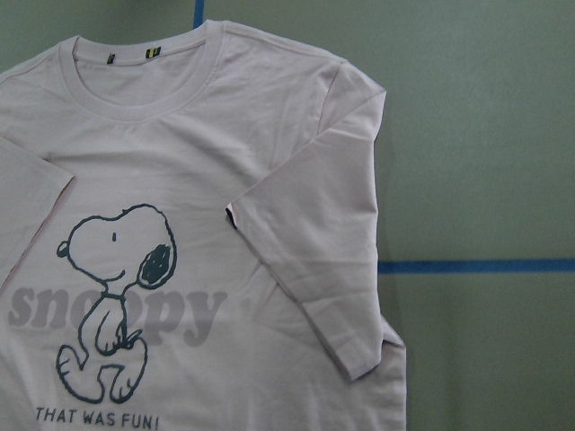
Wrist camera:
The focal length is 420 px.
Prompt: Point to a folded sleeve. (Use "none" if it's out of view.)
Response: x=314, y=233

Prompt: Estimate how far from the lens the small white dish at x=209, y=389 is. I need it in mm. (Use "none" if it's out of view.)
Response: none

